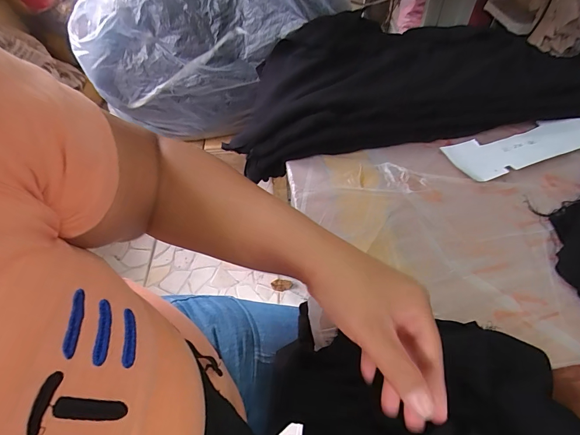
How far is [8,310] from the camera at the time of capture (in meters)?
0.137

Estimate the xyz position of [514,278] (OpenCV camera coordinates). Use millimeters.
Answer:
(242, 66, 355)

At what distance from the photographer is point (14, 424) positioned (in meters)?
0.129

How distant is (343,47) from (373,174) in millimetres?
266

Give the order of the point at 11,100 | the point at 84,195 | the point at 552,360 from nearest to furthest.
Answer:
the point at 11,100, the point at 84,195, the point at 552,360

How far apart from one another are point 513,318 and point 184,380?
0.313 m

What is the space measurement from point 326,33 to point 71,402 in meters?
0.619

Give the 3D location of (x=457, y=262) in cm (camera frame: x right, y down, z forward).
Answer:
(18.7, 5.0, 36.9)

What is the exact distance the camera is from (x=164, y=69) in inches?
26.25

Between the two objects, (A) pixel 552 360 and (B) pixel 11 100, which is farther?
(A) pixel 552 360

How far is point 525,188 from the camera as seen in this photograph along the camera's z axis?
1.414ft

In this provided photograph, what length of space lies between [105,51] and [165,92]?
118mm

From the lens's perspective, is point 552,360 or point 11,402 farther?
point 552,360

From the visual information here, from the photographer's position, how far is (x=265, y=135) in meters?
0.490

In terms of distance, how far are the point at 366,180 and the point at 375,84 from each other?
0.554 ft

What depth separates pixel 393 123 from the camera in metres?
0.481

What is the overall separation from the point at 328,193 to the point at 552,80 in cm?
39.2

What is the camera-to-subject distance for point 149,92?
0.696 meters

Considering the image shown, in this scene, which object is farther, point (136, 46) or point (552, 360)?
point (136, 46)

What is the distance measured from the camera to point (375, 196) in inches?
16.92

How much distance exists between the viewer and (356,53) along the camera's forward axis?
567 mm

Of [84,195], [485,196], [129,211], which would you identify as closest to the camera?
[84,195]

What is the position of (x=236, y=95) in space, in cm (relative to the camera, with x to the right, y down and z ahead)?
(-11.2, -25.3, 71.7)
